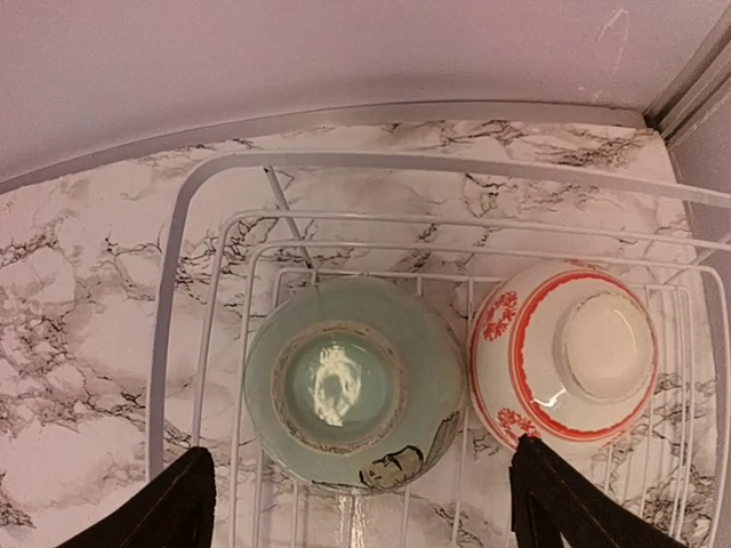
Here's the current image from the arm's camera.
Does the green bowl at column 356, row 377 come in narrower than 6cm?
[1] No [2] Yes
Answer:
1
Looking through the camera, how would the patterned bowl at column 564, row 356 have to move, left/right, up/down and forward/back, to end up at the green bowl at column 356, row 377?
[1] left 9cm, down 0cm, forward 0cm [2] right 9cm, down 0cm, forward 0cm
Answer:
1
